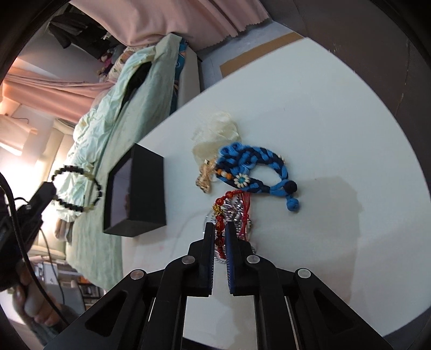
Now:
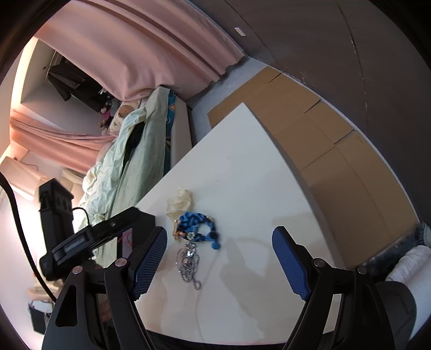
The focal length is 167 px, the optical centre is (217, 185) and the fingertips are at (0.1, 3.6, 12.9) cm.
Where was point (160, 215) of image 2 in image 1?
[171, 157]
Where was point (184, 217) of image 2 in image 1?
[231, 149]
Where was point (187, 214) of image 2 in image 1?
[235, 147]
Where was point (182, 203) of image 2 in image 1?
[225, 131]
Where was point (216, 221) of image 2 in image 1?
[290, 164]
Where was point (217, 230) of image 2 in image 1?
[293, 179]
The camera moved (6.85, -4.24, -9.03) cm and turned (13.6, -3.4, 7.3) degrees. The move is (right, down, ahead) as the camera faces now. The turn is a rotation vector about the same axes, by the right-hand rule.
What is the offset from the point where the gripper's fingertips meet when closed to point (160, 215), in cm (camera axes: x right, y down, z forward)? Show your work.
In image 1: (171, 157)
Lens distortion: too large to triangulate
Depth: about 34.6 cm
Right of the camera: about -12.7 cm
Down from the camera: about 6.7 cm
Offset = (right, down, depth) - fingertips = (-12.7, 6.7, 34.6) - (0.1, 3.6, 12.9) = (-12.8, 3.1, 21.7) cm
Would closing now pinch that exact spot? no
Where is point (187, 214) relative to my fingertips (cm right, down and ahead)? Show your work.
In image 1: (235, 147)
Lens distortion: small
Without the rotation = (235, 147) rotated by (-13.6, 3.4, -7.3) degrees = (242, 185)
Disparity in x = 242 - 187 = 55 px
Pixels from centre = 242 - 217 = 25 px
Depth = (focal length * move right - pixels from centre * move ahead) / disparity = (167 * 6.85 - 25 * (-9.03)) / 55 = (1143.95 - (-225.75)) / 55 = 1369.7 / 55 = 24.9 cm
Right of the camera: about -4.7 cm
Down from the camera: about 4.5 cm
Offset = (right, down, depth) - fingertips = (-4.7, 4.5, 24.9) - (0.1, 3.6, 12.9) = (-4.8, 0.9, 12.0) cm
Would closing now pinch that exact spot? no
